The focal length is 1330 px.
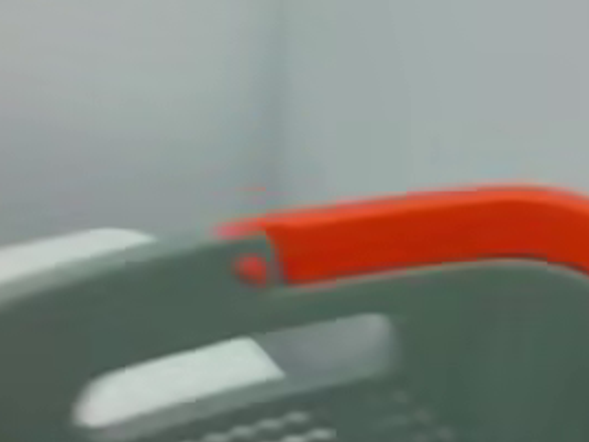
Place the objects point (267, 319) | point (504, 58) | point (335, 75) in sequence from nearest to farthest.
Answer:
point (267, 319) → point (504, 58) → point (335, 75)

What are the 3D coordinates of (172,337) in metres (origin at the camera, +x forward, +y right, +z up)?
(0.399, -0.036, -0.035)

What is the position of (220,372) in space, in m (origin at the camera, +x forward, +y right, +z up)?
(0.640, -0.035, -0.073)

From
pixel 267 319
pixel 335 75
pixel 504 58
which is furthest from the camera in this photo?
pixel 335 75

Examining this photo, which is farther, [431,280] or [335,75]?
[335,75]

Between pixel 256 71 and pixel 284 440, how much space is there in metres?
0.40

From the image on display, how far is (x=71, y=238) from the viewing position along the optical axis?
0.74m

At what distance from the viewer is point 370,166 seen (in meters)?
0.67

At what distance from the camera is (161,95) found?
80.6 centimetres

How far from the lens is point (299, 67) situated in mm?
733

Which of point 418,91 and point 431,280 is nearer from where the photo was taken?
point 431,280

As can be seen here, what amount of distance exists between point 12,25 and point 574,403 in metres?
0.42

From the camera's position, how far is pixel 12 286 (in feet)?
1.20

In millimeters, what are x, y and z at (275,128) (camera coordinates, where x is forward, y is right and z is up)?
(765, -11, 53)

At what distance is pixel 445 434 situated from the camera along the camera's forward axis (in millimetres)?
483

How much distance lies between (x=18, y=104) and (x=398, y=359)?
0.40 m

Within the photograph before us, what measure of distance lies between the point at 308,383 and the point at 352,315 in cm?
2.9

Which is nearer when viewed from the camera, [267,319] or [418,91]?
[267,319]

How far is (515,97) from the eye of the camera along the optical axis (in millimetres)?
546

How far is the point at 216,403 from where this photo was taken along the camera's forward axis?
430mm

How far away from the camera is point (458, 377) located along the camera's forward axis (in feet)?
1.54

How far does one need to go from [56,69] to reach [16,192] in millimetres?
84

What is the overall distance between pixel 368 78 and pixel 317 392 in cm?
25.7
